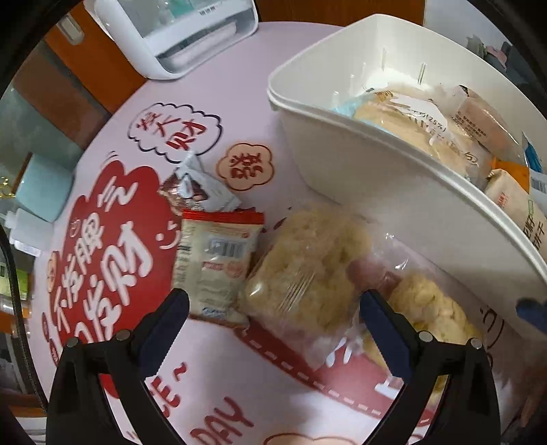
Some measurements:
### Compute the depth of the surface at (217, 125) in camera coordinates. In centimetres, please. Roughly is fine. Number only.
21

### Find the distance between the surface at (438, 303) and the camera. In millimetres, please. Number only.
87

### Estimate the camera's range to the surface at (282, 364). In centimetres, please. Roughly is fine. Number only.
12

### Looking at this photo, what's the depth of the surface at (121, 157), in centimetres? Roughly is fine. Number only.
24

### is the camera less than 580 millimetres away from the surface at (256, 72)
Yes

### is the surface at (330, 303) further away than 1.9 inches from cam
Yes

